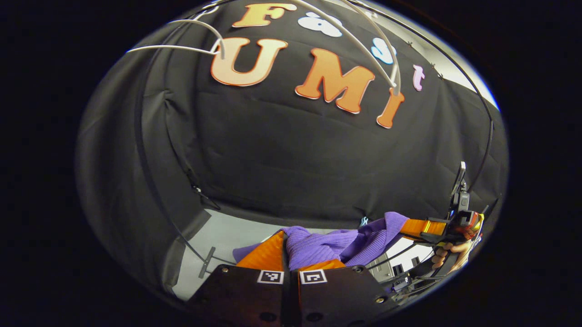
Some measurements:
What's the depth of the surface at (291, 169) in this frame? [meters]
0.789 meters.
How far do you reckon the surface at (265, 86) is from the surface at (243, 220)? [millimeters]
1057 millimeters.
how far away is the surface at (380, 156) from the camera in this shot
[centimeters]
75.4 centimeters.
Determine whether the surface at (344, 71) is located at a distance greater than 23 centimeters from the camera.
Yep.
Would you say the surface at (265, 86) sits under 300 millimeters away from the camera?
Nope.
